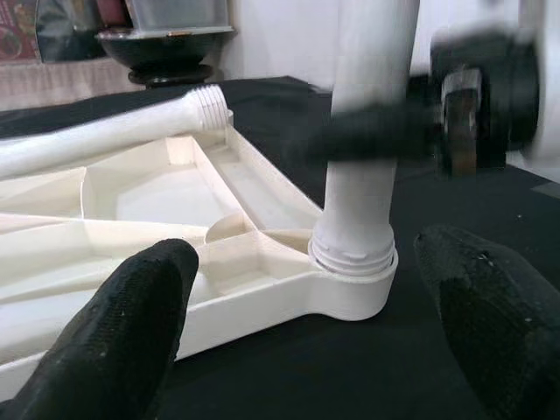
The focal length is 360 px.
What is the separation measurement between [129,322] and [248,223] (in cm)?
19.9

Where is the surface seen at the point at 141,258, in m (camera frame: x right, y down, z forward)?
(-0.032, 0.011, 0.080)

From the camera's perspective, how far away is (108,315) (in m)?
0.063

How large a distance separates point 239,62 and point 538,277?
3.435ft

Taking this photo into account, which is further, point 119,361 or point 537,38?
point 537,38

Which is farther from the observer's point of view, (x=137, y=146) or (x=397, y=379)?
(x=137, y=146)

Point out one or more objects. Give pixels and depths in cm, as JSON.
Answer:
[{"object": "socket", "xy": [354, 279], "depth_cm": 20.6}]

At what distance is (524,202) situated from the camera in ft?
1.195

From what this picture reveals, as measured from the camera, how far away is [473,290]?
71 millimetres

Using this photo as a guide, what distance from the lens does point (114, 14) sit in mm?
1094

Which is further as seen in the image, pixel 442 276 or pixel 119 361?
pixel 442 276

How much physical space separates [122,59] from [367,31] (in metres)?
0.999

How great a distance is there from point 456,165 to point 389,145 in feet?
0.095

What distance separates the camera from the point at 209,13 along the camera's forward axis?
0.926m

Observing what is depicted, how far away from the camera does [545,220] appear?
0.336 metres

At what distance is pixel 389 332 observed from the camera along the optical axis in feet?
0.718

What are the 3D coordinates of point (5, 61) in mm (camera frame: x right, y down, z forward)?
(-806, -434, 1024)

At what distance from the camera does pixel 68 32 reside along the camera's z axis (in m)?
1.041
